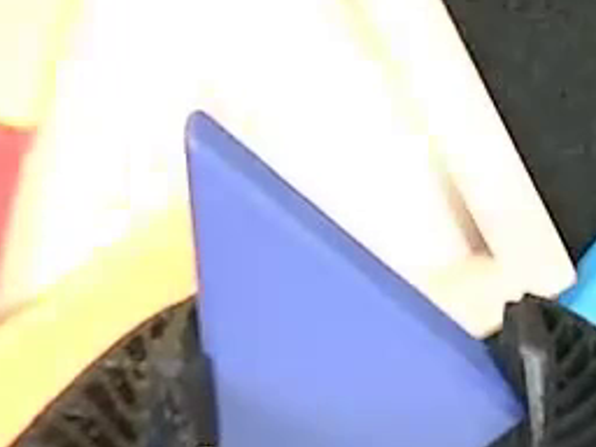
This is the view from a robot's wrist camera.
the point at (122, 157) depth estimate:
15.9 cm.
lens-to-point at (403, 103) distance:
15.7 cm.
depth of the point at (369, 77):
15.6 cm.
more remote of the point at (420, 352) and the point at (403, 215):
The point at (403, 215).
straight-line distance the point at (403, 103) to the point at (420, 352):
5.6 cm.
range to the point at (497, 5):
15.6 cm.
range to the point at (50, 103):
15.6 cm.
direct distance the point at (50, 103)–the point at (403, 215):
5.5 cm.
